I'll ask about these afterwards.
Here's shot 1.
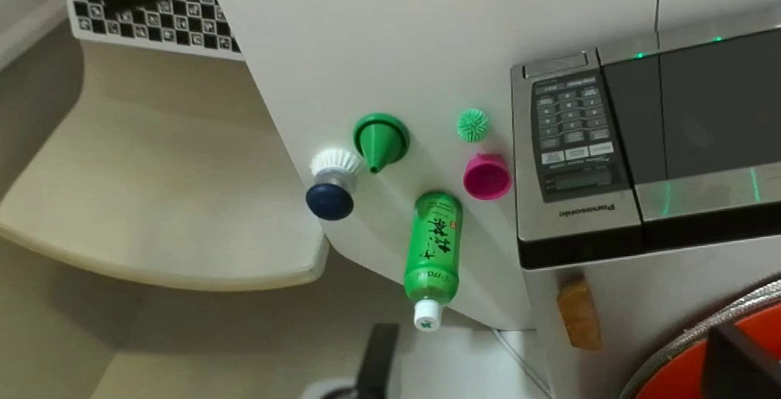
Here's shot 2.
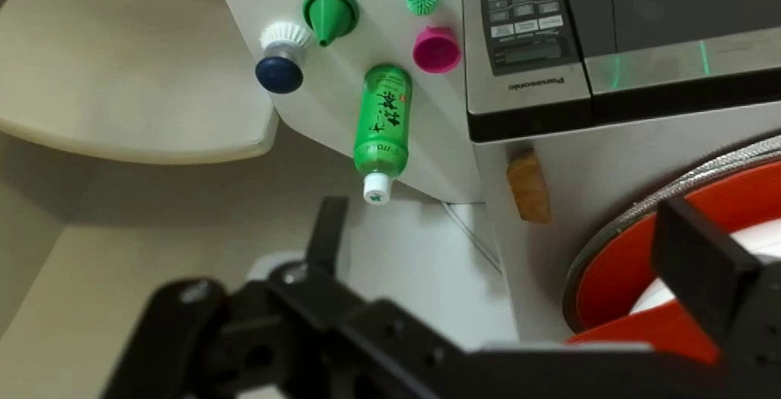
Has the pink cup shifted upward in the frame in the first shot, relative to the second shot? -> no
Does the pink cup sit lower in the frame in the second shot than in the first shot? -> no
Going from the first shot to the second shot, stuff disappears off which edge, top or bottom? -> top
